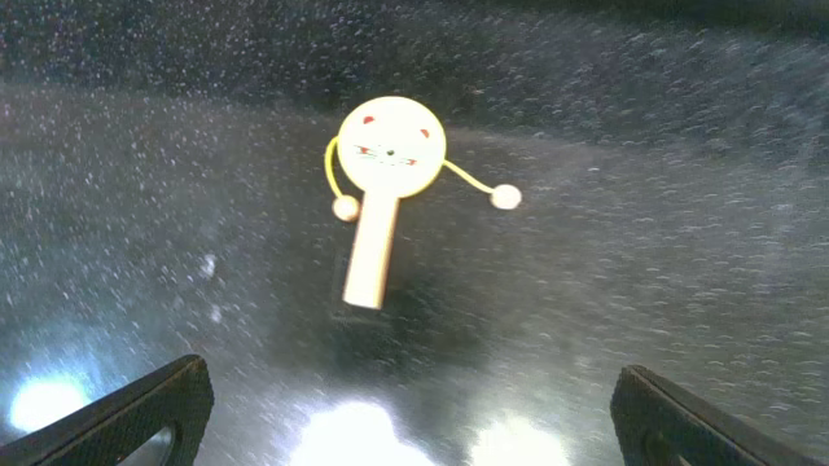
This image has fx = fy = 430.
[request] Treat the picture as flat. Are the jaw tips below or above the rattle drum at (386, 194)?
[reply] Below.
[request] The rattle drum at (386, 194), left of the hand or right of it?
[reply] Left.
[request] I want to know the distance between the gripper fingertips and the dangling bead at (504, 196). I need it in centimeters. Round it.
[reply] 12 centimeters.
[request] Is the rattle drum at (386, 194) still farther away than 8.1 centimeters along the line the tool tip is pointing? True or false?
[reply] True.
